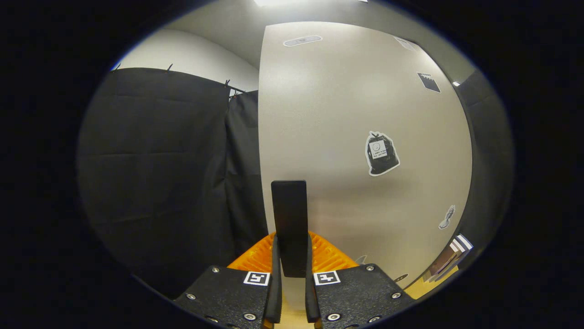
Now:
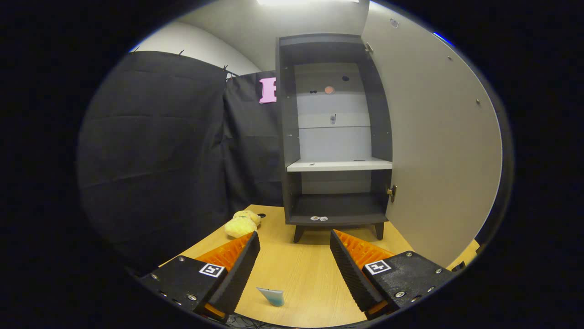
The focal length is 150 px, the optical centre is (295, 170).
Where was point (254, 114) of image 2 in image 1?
[256, 147]
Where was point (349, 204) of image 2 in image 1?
hidden
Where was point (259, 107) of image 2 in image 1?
hidden
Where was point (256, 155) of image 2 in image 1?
[258, 190]
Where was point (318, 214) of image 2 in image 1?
hidden
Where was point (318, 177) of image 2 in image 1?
hidden
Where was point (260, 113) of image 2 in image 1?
hidden
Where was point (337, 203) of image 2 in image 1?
hidden
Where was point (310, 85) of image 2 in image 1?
hidden
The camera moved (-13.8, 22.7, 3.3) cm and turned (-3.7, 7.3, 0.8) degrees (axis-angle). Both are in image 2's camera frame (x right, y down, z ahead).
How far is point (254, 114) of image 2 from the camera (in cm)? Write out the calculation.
In image 1: (256, 147)
Lens distortion: too large to triangulate
Depth ≈ 107.7 cm
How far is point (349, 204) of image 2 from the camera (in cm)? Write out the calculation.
In image 1: hidden, so can't triangulate
Depth ≈ 52.1 cm
